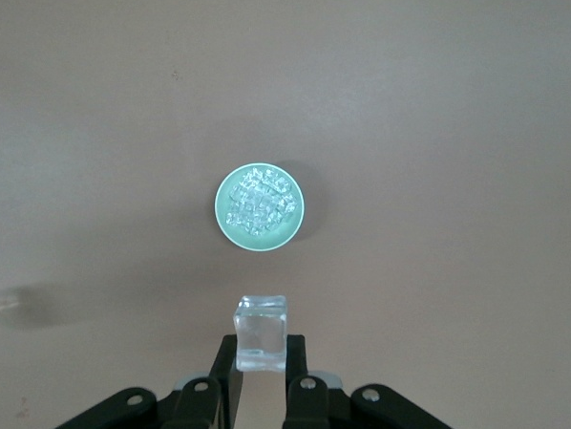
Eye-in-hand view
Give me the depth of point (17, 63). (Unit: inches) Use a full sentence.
In camera coordinates, point (17, 63) has a depth of 22.6 inches.
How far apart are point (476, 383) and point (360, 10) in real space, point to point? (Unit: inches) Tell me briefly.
Straight-line distance, point (476, 383) to point (360, 10): 26.5 inches.
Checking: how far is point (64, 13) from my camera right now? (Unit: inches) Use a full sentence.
In camera coordinates, point (64, 13) has a depth of 22.1 inches.
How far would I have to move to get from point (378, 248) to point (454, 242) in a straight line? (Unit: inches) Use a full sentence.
The real-world distance between point (378, 248) and point (454, 242) is approximately 5.1 inches.
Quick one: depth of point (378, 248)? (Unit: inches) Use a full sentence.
In this image, the depth of point (378, 248) is roughly 24.5 inches.
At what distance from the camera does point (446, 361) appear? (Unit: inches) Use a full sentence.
From the look of it, point (446, 361) is 26.0 inches from the camera.
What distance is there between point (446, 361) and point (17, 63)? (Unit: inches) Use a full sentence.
Point (446, 361) and point (17, 63) are 34.3 inches apart.
